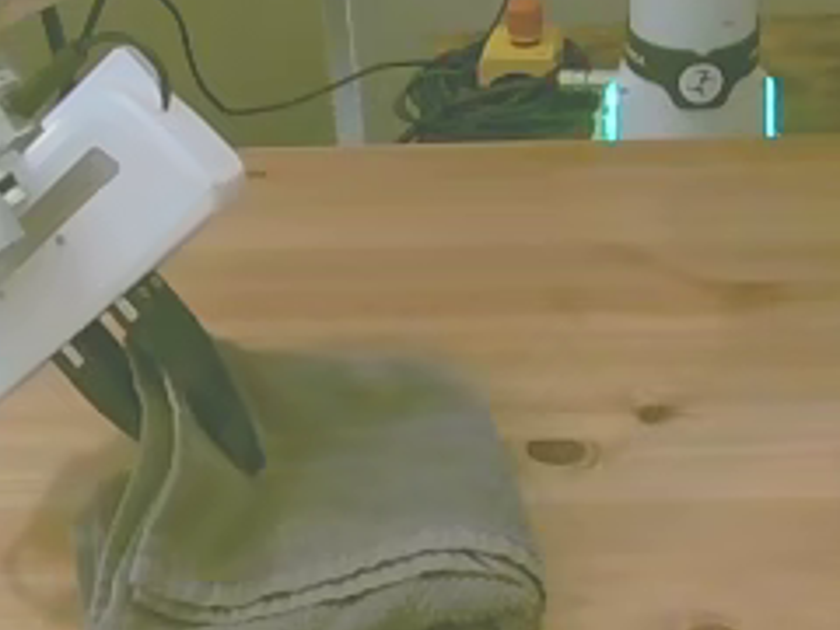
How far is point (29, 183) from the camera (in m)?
0.595
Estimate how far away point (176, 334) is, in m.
0.620
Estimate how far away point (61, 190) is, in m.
0.595
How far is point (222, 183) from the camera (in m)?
0.582
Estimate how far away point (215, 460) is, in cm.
64.8
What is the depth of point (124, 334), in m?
0.617
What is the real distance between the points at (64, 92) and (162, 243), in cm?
7.7
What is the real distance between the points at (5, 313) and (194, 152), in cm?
12.5
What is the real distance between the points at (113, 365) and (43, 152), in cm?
10.6
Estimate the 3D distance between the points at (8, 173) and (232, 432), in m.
0.150
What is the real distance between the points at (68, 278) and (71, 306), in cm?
1.3
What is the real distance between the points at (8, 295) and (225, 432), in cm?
11.4
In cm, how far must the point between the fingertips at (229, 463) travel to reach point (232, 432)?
2.2
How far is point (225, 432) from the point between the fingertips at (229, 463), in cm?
2.5
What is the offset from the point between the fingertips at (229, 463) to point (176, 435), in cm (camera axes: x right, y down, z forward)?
-2.4, -1.3, -0.3
